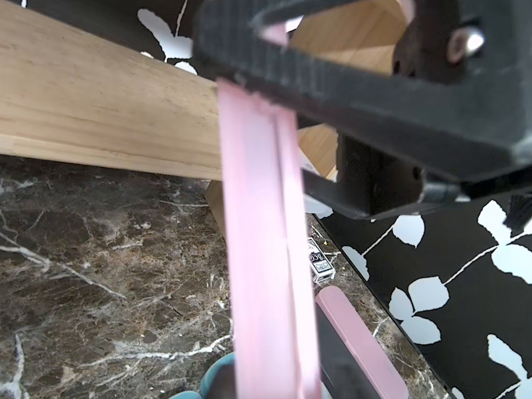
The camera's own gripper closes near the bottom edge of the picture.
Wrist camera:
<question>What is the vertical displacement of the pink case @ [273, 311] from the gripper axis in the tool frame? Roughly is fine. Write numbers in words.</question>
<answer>up: twenty-five millimetres</answer>
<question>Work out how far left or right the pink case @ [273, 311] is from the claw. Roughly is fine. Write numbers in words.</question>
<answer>left: five millimetres</answer>
